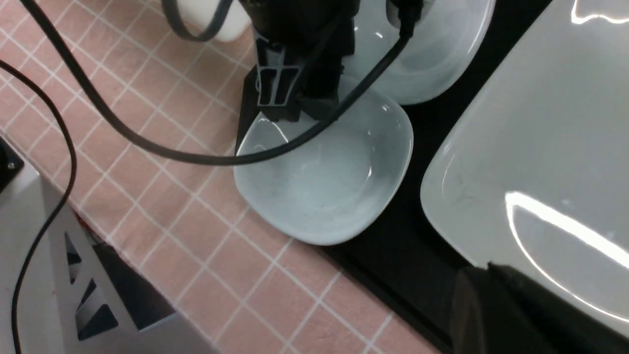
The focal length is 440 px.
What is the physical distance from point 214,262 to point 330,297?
0.344 feet

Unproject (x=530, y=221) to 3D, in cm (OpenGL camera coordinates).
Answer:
(14.3, -2.5, -30.8)

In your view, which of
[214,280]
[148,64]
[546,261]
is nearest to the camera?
[546,261]

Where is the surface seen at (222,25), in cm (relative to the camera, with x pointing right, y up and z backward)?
(-9.3, 14.7, -41.1)

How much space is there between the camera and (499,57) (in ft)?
1.14

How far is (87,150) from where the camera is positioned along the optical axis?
0.44m

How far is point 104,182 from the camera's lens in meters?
0.43

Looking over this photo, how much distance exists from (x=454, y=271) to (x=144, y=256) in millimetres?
262

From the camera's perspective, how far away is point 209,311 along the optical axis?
364mm

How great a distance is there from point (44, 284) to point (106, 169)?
16.7 centimetres

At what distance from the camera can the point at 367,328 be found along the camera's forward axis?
32.7cm

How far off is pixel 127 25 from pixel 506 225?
0.42 metres

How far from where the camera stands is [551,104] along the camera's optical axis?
32.3 centimetres

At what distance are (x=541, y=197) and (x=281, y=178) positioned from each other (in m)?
0.20

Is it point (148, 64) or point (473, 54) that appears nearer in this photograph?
point (473, 54)

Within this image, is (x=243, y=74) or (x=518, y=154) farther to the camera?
(x=243, y=74)

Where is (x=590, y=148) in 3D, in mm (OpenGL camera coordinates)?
(184, 25, -308)

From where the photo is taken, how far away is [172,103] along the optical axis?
42.8 centimetres

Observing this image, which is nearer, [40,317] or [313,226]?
[313,226]

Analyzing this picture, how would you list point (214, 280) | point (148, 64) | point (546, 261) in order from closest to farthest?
point (546, 261)
point (214, 280)
point (148, 64)

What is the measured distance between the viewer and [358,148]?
1.174 ft

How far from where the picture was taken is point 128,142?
16.97 inches

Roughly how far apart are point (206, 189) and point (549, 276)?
27.7 centimetres
